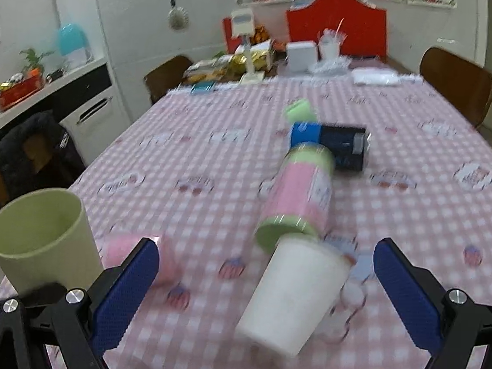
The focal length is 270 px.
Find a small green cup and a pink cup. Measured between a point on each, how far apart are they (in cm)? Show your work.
Small green cup: pixel (298, 111), depth: about 46.9 cm
Pink cup: pixel (165, 259), depth: about 24.4 cm
Difference across the image: about 24.7 cm
Depth difference = 46.9 - 24.4 = 22.5 cm
Straight-line distance = sqrt(difference across the image^2 + depth difference^2) = sqrt(24.7^2 + 22.5^2) = 33.4 cm
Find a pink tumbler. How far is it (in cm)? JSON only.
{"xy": [303, 197], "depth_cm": 25.9}
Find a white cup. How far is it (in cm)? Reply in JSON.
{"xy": [294, 301], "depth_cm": 17.8}
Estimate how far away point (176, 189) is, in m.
0.406
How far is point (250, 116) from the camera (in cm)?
59.5
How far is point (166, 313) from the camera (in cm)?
23.1
